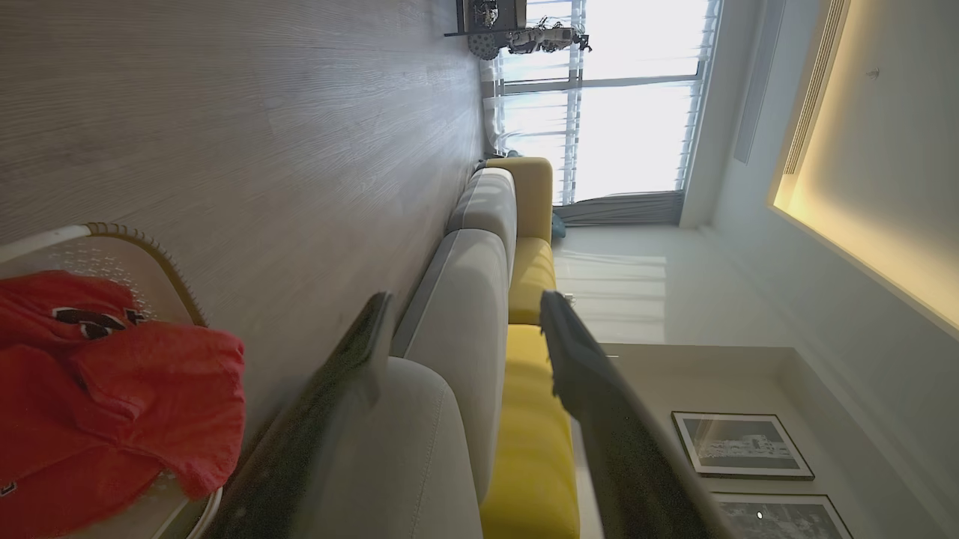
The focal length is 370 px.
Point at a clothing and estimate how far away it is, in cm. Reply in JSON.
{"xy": [113, 390], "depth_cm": 29.2}
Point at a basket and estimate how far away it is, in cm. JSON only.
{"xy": [135, 255], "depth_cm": 31.4}
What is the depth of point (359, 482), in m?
0.494
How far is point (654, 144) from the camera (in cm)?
382.4
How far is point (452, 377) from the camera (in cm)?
100.6
